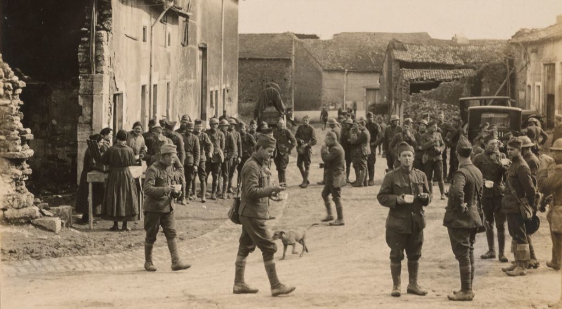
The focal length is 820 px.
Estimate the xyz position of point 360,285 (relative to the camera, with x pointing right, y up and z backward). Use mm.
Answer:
(1114, -1833, -11469)

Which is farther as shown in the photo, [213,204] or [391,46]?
[391,46]

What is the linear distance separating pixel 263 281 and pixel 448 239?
496 cm

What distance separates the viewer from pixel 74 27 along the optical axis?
19.7 m

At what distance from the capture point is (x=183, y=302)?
33.6 feet

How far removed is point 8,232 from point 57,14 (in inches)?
280

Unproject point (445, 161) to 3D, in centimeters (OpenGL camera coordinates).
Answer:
(474, -21, -2372)

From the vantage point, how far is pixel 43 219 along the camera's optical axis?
1500 cm

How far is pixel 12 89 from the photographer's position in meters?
15.4

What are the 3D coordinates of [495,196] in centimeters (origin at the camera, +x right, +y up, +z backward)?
(347, -69, -1330)

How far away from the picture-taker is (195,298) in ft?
34.2

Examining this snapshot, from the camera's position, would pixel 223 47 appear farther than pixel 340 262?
Yes

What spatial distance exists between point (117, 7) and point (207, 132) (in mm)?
3862

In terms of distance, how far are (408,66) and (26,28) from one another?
3492 centimetres

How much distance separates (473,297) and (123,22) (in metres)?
12.6

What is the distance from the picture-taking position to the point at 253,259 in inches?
544

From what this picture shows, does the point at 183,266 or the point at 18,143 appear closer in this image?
the point at 183,266

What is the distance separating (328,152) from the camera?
56.4ft

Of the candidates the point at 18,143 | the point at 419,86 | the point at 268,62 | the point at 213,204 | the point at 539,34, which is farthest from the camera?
the point at 268,62

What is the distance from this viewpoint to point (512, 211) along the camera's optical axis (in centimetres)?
1226

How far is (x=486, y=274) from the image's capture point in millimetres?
12406

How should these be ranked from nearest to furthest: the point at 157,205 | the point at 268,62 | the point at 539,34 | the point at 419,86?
the point at 157,205 < the point at 539,34 < the point at 419,86 < the point at 268,62

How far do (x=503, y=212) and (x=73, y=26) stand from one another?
11732 millimetres
